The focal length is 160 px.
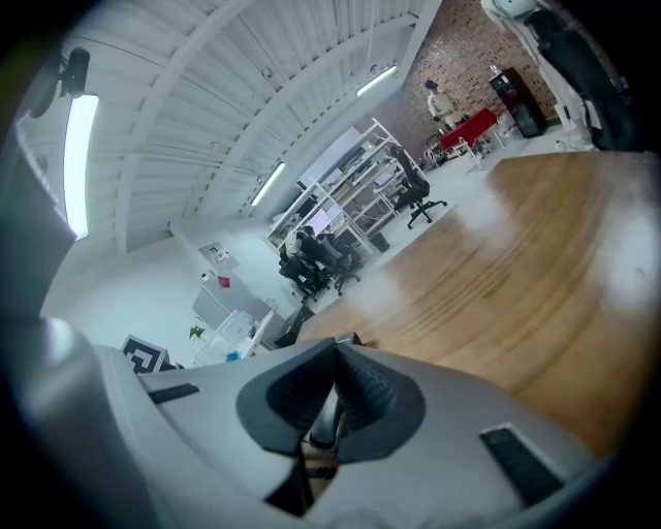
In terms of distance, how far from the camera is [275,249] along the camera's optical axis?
367.6 centimetres

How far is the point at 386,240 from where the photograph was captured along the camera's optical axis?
255.2 cm

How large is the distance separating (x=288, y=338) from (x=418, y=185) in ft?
7.606

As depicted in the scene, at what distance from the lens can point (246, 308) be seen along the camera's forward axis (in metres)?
1.602

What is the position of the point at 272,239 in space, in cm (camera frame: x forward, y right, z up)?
(376.5, -155.4, 58.0)

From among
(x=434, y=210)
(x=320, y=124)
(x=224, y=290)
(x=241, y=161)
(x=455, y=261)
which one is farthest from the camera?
(x=320, y=124)

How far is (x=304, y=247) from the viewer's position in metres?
2.092

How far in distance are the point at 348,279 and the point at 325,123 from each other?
3478mm

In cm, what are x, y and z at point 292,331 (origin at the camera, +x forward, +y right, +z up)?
(135.0, -37.7, -64.6)

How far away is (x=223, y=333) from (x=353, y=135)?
6.617 meters

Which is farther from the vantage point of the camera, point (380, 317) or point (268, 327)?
point (268, 327)

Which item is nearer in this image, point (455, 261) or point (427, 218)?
point (455, 261)

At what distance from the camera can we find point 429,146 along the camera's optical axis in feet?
10.724

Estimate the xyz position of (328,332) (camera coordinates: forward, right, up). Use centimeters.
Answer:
(40.7, -1.2, -19.5)

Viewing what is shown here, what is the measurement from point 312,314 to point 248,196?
10.849 ft

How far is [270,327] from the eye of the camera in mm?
1682

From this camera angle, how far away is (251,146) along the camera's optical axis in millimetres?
2077

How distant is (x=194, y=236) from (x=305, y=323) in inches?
101.43

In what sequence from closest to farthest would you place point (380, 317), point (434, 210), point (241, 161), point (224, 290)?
point (380, 317) → point (224, 290) → point (434, 210) → point (241, 161)

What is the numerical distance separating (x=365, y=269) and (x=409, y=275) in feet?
6.732

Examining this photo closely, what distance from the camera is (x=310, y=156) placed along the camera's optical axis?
3290 millimetres

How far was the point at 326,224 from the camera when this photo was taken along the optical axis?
118.60 inches

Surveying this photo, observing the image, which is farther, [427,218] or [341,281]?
[341,281]
